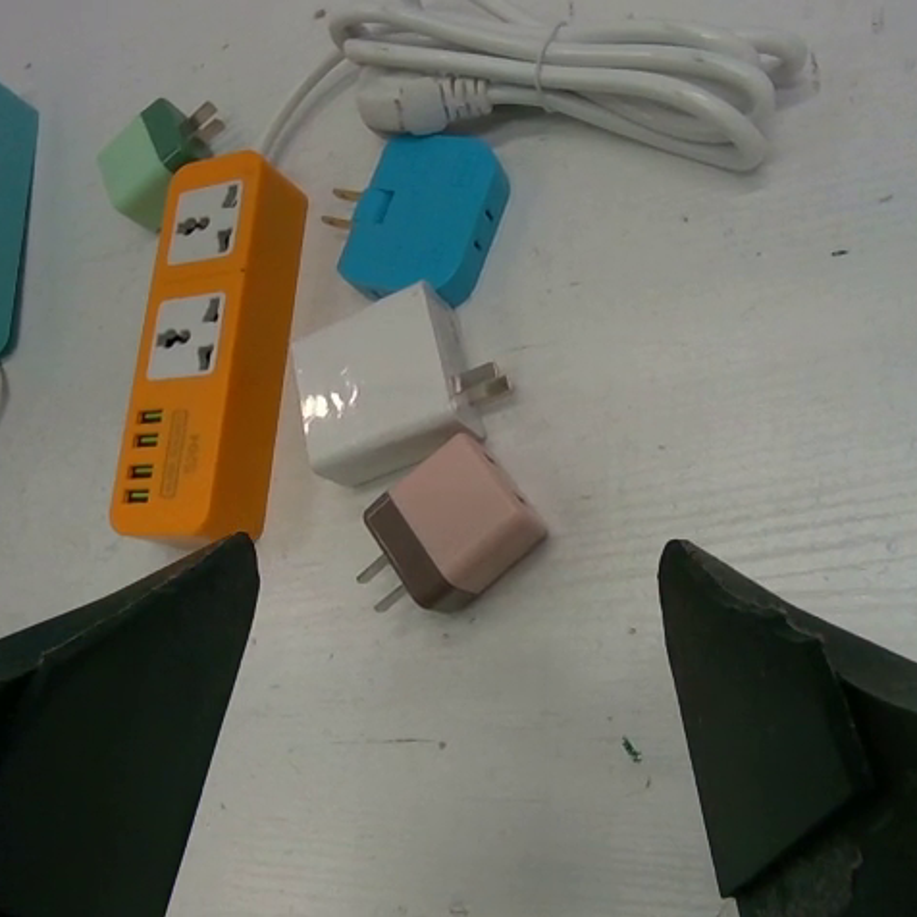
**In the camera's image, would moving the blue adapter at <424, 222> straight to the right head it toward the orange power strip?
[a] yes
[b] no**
b

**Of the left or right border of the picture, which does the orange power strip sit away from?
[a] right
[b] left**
a

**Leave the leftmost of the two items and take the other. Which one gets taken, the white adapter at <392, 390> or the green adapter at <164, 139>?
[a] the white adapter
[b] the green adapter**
a

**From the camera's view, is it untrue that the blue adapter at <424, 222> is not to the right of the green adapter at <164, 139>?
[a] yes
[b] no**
a

